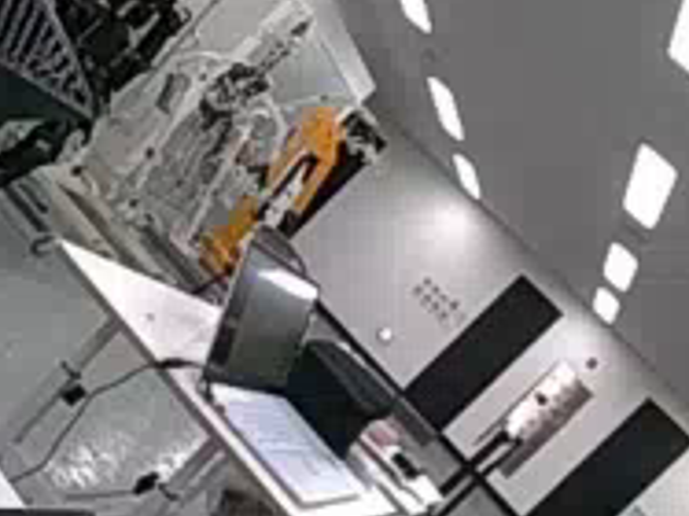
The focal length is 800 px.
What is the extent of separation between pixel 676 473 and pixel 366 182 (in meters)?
4.487

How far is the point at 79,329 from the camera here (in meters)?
3.224

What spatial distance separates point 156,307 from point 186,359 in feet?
0.503

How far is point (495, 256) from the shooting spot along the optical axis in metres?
8.241

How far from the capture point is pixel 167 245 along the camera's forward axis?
18.515 feet

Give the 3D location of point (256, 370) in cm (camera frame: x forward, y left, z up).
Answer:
(135.0, 14.8, -19.1)

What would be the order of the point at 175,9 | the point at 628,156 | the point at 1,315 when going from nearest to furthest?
the point at 1,315 → the point at 175,9 → the point at 628,156

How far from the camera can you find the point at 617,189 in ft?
18.256

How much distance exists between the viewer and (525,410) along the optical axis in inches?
321.45

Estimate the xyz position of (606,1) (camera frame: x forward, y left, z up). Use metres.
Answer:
(3.889, -1.264, 1.232)

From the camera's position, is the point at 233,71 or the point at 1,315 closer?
the point at 1,315

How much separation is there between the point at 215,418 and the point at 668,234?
16.307ft

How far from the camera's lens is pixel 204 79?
5106mm

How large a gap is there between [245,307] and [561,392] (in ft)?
24.558

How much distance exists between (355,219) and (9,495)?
7779 millimetres

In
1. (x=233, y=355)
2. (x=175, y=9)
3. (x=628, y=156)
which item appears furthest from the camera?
(x=628, y=156)

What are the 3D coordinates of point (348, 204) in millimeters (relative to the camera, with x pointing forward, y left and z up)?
(8249, -45, 534)

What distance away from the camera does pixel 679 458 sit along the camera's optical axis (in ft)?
27.004

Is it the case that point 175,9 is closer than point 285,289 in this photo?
No

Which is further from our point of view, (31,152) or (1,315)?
(31,152)

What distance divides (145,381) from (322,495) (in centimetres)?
233.9

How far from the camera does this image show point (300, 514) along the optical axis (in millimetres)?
1080

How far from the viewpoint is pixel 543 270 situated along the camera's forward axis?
326.98 inches
